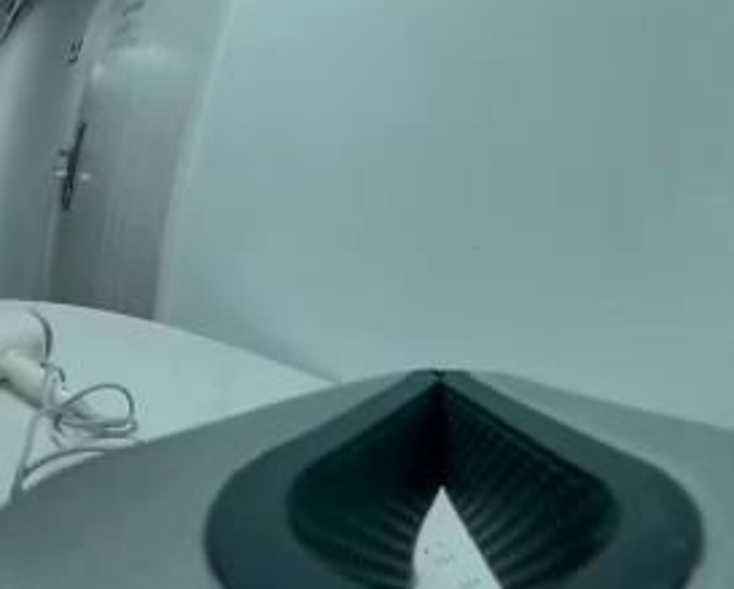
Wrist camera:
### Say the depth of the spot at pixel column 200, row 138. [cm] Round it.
approximately 82 centimeters

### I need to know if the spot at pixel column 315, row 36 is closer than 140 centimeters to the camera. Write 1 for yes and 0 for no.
1

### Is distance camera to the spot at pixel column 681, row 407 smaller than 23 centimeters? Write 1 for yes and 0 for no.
0

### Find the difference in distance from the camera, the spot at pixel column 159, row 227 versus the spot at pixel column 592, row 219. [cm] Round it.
approximately 51 centimeters

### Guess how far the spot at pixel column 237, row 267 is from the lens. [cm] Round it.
approximately 76 centimeters

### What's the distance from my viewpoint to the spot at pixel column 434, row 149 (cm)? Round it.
approximately 52 centimeters

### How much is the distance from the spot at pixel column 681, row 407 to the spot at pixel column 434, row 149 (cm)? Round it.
approximately 44 centimeters

